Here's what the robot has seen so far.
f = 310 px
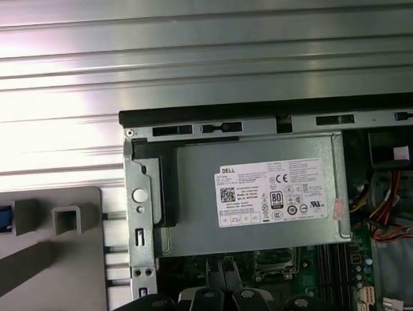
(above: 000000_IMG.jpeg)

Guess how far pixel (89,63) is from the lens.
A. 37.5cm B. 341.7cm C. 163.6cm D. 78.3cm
A. 37.5cm
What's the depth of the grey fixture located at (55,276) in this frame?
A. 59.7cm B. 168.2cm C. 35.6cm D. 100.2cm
C. 35.6cm
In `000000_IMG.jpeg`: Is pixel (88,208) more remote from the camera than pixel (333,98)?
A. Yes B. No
A. Yes
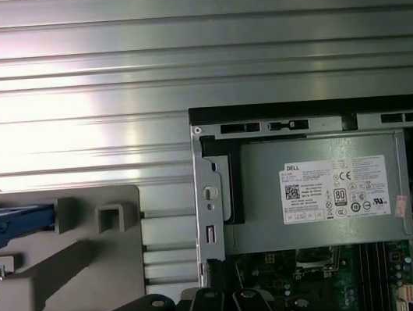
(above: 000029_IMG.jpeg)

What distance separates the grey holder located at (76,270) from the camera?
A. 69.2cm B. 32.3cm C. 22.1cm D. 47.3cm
B. 32.3cm
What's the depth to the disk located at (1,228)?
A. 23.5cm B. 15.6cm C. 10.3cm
A. 23.5cm
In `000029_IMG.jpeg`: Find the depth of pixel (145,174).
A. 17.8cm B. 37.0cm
B. 37.0cm
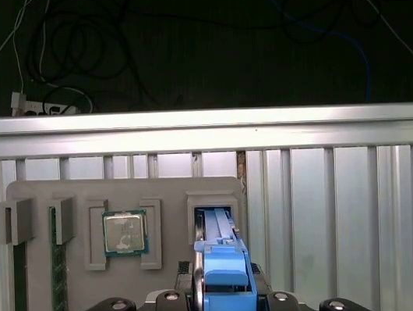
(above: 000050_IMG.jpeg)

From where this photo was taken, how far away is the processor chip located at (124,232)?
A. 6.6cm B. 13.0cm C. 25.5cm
C. 25.5cm
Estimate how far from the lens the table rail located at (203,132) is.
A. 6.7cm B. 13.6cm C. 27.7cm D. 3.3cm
C. 27.7cm
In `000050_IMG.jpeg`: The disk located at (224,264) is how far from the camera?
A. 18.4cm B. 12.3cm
B. 12.3cm
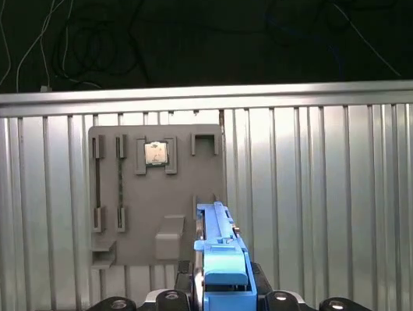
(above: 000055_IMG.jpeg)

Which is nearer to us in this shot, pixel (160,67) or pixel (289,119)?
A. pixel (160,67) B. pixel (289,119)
B. pixel (289,119)
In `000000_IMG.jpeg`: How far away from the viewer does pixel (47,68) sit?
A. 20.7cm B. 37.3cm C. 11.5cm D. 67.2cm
B. 37.3cm
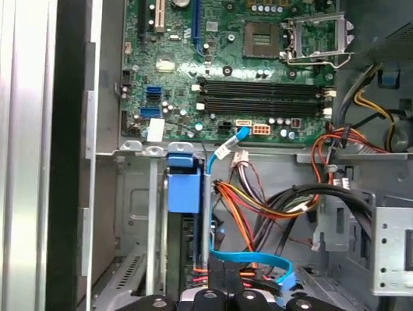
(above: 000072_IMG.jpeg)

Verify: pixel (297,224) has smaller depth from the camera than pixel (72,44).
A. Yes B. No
B. No
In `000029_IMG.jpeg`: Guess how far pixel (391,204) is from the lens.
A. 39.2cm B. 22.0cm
B. 22.0cm
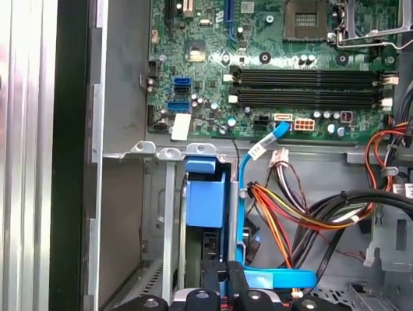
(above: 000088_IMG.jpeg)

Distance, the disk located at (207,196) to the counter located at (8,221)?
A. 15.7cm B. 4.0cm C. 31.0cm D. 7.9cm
C. 31.0cm
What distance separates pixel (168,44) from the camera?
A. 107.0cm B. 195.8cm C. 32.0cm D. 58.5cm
C. 32.0cm
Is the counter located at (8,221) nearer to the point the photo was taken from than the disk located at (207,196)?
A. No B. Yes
A. No
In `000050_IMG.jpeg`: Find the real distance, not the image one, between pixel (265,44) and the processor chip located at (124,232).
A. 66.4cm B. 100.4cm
B. 100.4cm
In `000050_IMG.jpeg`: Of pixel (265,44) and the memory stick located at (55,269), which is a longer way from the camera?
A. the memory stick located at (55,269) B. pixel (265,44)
B. pixel (265,44)
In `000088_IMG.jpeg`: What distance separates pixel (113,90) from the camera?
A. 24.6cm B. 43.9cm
A. 24.6cm
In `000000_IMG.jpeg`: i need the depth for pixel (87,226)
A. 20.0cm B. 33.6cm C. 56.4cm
B. 33.6cm
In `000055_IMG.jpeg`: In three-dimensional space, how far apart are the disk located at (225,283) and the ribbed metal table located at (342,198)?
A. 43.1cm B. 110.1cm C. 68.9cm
A. 43.1cm
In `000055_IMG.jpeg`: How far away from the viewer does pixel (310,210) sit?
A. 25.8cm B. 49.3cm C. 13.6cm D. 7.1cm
B. 49.3cm
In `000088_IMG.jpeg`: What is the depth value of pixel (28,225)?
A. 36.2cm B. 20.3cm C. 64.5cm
A. 36.2cm
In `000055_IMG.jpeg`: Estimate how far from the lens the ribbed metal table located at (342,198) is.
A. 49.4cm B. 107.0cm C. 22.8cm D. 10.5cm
A. 49.4cm
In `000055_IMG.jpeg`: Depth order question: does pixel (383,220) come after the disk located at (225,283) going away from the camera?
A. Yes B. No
A. Yes
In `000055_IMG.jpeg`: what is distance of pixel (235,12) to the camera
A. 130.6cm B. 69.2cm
A. 130.6cm
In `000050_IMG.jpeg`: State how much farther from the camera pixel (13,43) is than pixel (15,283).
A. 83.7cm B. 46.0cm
A. 83.7cm
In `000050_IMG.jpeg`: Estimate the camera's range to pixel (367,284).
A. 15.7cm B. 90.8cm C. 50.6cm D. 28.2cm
D. 28.2cm
